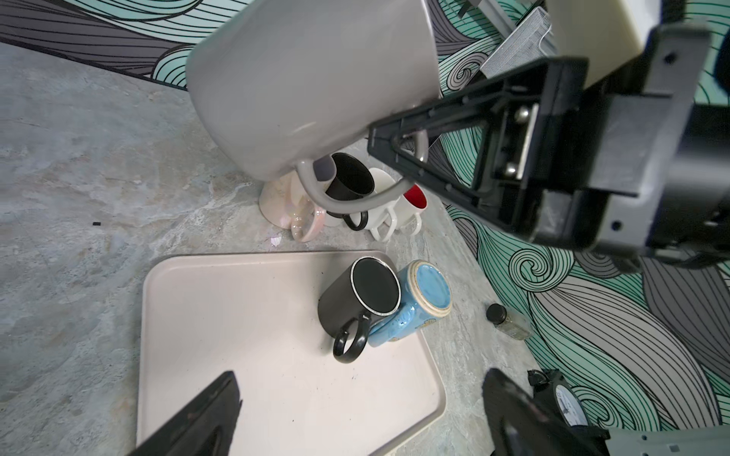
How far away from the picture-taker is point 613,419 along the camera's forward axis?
0.582m

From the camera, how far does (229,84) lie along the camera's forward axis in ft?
0.408

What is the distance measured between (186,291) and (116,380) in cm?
9.4

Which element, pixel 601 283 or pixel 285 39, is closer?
pixel 285 39

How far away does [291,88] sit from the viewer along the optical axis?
0.399 feet

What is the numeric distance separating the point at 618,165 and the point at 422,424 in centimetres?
39.8

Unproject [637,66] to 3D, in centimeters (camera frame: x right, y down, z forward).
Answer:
(9.1, -5.2, 8.4)

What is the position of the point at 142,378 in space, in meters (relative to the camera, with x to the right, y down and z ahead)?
(-0.206, 0.129, 0.241)

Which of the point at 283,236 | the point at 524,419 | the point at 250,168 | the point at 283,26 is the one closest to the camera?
the point at 524,419

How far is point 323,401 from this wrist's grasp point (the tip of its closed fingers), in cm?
27.1

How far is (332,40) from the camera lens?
0.110 metres

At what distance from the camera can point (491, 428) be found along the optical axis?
88mm

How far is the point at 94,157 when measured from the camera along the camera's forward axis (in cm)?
32.7

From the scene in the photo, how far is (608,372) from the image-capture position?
586 millimetres

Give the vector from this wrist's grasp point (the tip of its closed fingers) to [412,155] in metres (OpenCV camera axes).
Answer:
(0.030, -0.091, 0.050)

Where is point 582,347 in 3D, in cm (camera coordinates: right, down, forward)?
(53.8, 25.9, 61.7)

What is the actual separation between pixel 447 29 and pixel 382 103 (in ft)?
2.201

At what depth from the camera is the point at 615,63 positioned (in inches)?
3.98

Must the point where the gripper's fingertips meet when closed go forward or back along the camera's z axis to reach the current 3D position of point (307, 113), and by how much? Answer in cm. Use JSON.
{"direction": "forward", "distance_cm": 3.3}

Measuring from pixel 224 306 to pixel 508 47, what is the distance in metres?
0.840

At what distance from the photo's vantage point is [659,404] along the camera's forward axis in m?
0.532

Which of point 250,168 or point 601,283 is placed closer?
point 250,168

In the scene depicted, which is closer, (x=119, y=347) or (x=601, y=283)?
(x=119, y=347)

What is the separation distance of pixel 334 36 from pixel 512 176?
96 mm

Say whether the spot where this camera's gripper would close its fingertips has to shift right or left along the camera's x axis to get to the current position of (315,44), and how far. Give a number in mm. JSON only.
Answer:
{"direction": "left", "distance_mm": 20}

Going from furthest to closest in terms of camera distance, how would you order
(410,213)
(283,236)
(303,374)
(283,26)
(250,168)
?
(410,213)
(283,236)
(303,374)
(250,168)
(283,26)

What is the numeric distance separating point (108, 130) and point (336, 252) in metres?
0.364
